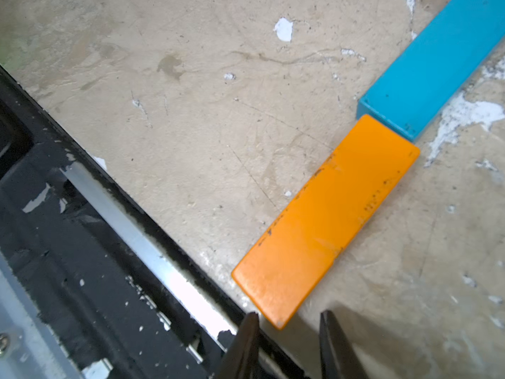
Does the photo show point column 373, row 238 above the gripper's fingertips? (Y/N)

Y.

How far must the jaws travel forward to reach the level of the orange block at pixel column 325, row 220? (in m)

The orange block at pixel column 325, row 220: 0.018 m.

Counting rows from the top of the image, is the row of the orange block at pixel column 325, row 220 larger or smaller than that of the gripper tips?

The row number is smaller for the orange block at pixel column 325, row 220.

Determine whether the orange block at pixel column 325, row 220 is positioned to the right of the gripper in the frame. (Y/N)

Y

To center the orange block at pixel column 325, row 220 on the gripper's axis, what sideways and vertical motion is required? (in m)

It's 0.014 m right and 0.035 m up in the gripper's frame.

